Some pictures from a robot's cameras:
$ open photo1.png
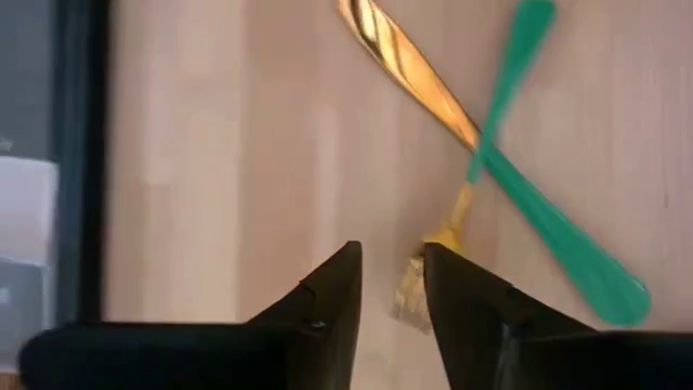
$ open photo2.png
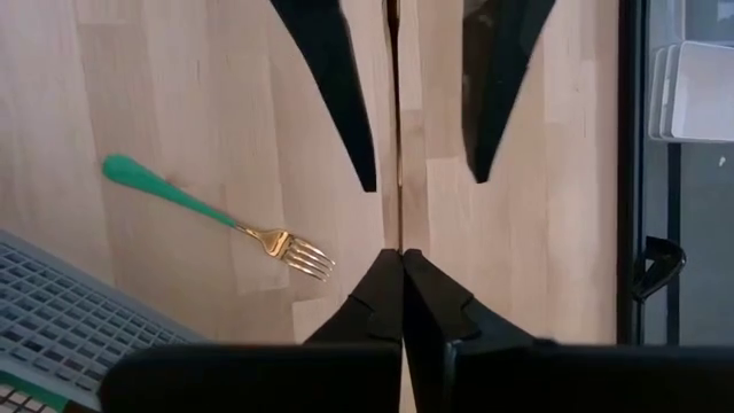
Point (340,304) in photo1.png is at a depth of 6.6 centimetres.
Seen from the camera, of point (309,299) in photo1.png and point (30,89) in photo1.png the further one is point (30,89) in photo1.png.
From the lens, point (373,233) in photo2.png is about 35.8 centimetres away.
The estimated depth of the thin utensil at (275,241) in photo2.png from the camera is 33.4 centimetres.
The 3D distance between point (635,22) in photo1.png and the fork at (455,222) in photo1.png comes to 12.4 centimetres.
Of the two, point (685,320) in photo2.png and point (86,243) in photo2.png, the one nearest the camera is point (86,243) in photo2.png.
